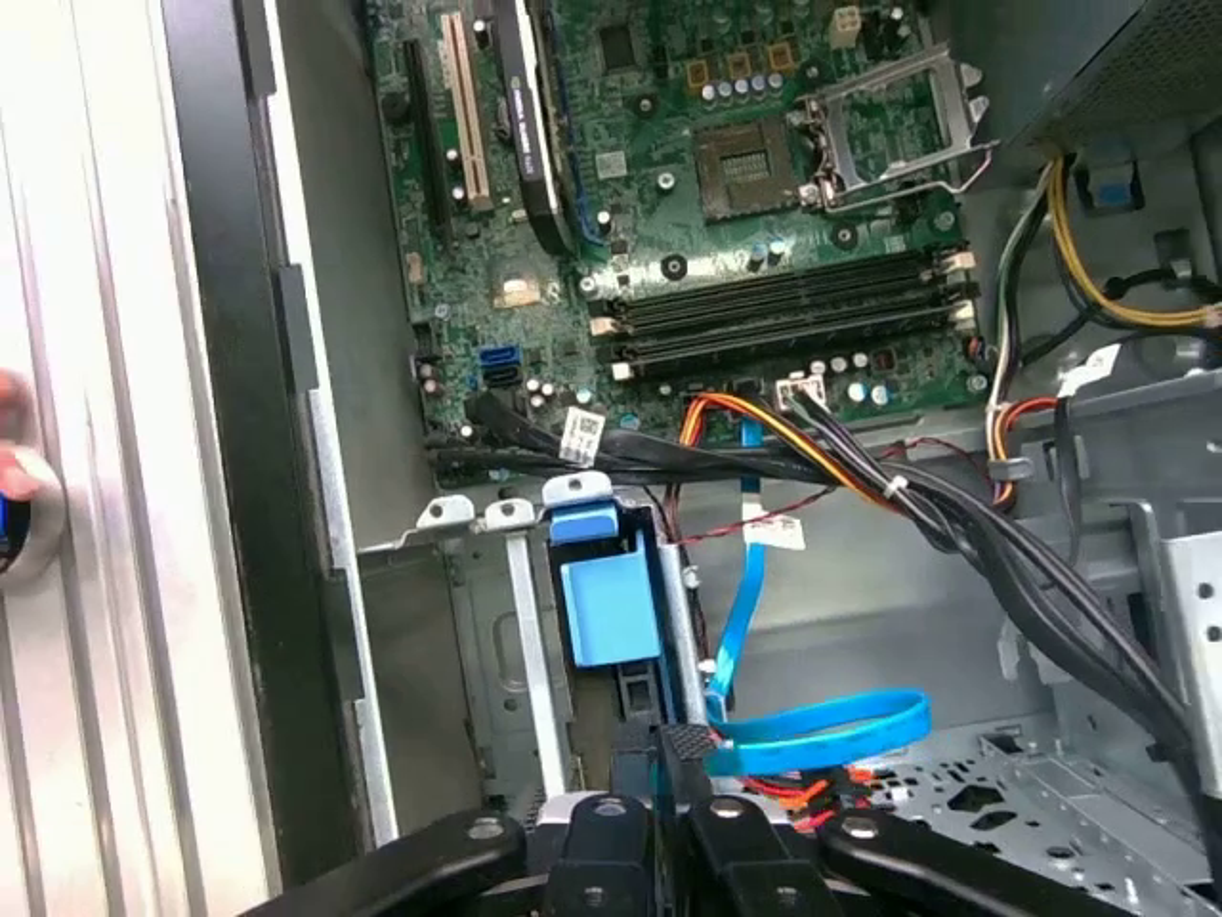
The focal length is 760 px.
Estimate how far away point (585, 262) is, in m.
0.336
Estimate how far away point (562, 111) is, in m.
0.314
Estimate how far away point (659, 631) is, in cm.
19.3
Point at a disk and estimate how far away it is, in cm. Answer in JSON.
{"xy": [611, 612], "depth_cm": 18.9}
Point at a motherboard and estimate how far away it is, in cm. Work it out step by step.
Location: (726, 213)
Endpoints: (400, 225), (954, 188)
Span in the image = √((954 - 400)² + (225 - 188)²) = 555 px
Real span ≈ 23.9 cm
Depth = focal length · real span / span in the image = 760 · 23.9 / 555 = 32.7 cm
